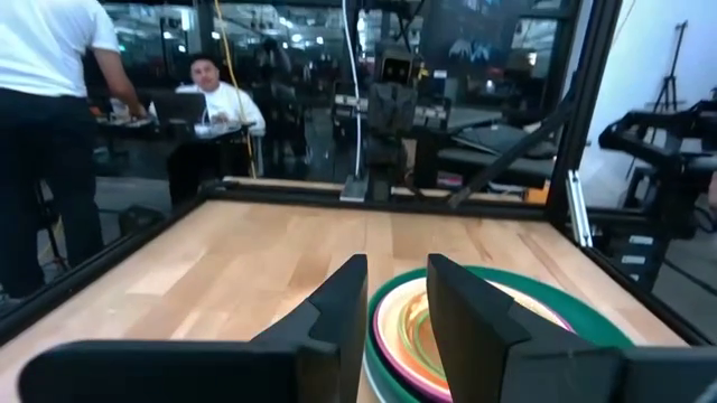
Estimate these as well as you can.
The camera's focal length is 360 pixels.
For the fingers to line up with the dark green plate at (596, 329), the hand should shift 0.24 metres to the right.
Seen from the hand camera, aiming at the dark green plate at (596, 329) calls for a shift down.
The axial distance from the jaws to the dark green plate at (596, 329) is 0.22 metres.
